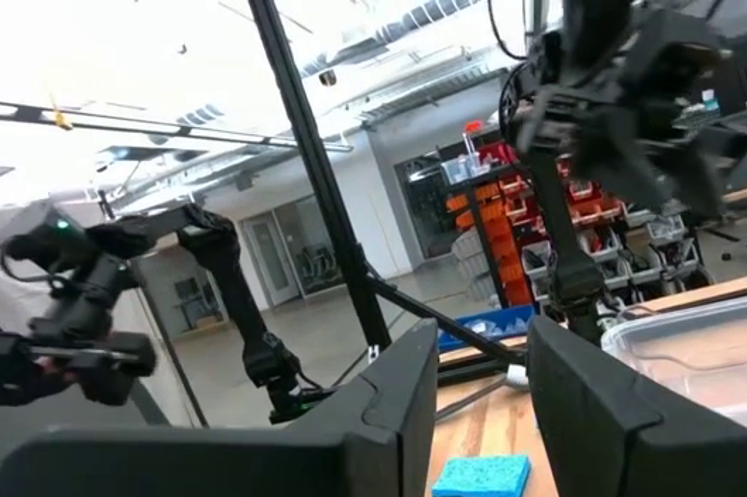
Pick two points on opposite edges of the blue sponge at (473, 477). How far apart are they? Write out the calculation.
Real size ~ 10.4 cm
Endpoints: (439, 477), (527, 477)
Size in the image = 527 - 439 = 88 px
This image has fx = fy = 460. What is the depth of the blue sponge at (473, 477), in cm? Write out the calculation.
Distance from the camera = focal length * real size / size in the image = 460 * 10.4 / 88 = 54.4 cm
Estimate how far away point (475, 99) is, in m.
5.249
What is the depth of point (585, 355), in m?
0.082
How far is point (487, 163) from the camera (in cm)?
276.9
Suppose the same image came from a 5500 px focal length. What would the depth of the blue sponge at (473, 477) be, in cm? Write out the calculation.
Distance from the camera = focal length * real size / size in the image = 5500 * 10.4 / 88 = 650.0 cm
